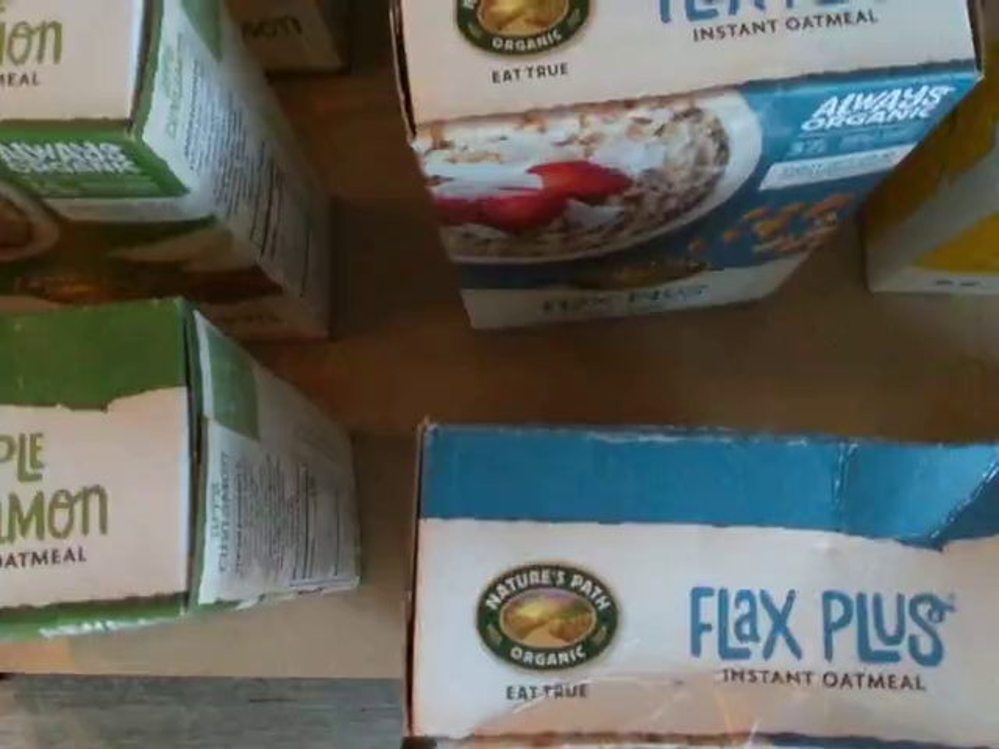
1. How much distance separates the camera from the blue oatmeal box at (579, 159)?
Roughly 23.9 centimeters.
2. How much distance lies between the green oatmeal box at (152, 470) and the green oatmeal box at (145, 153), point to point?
About 9.1 centimeters, straight-line.
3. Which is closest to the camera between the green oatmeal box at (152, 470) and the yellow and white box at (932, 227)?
That's the green oatmeal box.
